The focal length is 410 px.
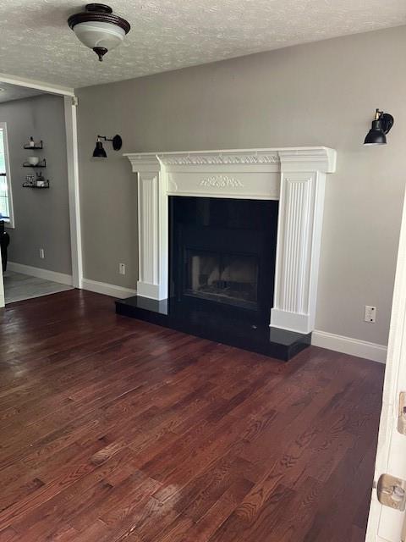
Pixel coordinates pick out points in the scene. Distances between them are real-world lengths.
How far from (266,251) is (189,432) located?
5.97ft

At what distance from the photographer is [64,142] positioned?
5.11 m

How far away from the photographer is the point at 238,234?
3748 millimetres

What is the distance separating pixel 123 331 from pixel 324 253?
1879 millimetres

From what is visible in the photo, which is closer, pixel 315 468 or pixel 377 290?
pixel 315 468

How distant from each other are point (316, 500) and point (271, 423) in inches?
22.9

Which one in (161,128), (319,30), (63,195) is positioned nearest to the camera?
(319,30)

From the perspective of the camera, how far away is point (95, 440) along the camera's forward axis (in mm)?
2168

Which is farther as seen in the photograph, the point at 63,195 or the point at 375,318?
the point at 63,195

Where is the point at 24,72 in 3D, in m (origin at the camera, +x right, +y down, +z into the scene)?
(-1.77, -1.97, 4.09)

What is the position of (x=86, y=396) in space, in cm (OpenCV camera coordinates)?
(-74, 80, 262)

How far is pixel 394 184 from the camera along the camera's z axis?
116 inches

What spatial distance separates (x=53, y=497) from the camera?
1.77 meters

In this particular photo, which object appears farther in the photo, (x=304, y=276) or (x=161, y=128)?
(x=161, y=128)

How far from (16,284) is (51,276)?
0.46 meters

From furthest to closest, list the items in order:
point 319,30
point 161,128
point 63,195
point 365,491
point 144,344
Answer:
1. point 63,195
2. point 161,128
3. point 144,344
4. point 319,30
5. point 365,491

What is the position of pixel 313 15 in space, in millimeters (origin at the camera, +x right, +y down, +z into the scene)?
(702, -1622, 2627)

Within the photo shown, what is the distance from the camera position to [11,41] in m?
3.21

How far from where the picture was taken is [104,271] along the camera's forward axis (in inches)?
197

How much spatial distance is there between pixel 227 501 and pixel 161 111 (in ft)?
11.5

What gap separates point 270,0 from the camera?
241cm

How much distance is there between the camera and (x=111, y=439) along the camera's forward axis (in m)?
2.18

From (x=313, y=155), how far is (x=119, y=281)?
8.91 ft
